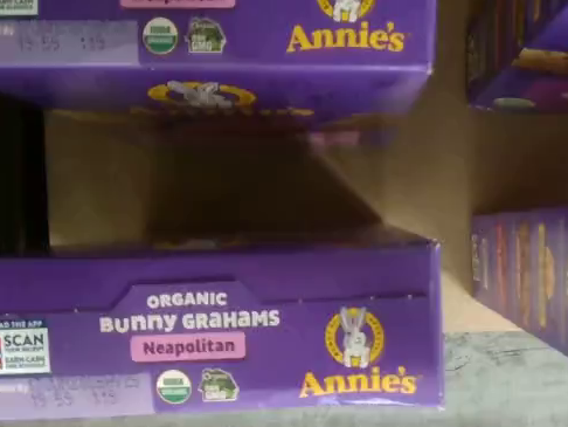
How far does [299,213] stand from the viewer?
39.0 cm

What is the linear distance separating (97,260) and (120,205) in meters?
0.21

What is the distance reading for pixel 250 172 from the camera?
1.287 feet

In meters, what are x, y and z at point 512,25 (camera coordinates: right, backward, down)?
(0.089, -0.279, -0.073)

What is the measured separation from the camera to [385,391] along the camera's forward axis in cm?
18.7

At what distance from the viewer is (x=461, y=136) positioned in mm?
384

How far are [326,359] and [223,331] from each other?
0.094ft

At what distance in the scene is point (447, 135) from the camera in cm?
38.5

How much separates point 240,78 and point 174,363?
8.2 cm

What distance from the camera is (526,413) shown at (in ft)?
1.45

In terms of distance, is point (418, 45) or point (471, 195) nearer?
point (418, 45)

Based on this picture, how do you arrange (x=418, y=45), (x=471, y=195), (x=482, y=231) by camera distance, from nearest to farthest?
(x=418, y=45) → (x=482, y=231) → (x=471, y=195)

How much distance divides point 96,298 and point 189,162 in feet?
0.69

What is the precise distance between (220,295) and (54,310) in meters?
0.05

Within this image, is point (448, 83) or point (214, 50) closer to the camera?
point (214, 50)

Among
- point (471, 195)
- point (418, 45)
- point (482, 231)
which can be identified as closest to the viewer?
point (418, 45)

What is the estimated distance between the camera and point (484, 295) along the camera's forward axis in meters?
0.35

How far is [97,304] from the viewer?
19.3cm

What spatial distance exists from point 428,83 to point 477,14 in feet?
0.15

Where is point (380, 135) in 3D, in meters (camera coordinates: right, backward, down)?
(0.043, -0.313, -0.035)

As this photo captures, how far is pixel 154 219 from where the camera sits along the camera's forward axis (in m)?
0.40

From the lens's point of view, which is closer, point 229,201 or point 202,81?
point 202,81

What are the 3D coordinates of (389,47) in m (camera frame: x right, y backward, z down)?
(0.028, -0.189, -0.044)
